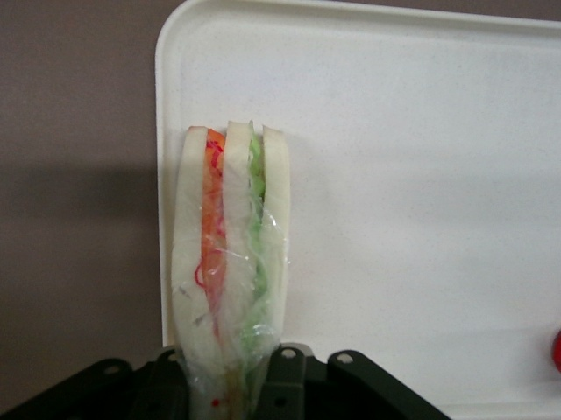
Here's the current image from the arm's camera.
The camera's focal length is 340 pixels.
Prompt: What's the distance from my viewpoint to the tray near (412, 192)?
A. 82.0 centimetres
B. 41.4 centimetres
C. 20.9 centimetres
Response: C

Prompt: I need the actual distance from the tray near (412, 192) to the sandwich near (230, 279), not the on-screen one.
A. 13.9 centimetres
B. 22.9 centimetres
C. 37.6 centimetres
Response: A

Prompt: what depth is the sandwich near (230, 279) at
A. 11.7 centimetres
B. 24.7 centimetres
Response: A

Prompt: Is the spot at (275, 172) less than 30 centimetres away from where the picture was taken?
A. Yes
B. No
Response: A

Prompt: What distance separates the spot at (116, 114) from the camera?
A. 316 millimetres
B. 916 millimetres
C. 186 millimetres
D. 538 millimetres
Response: C

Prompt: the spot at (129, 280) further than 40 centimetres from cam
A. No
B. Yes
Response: A

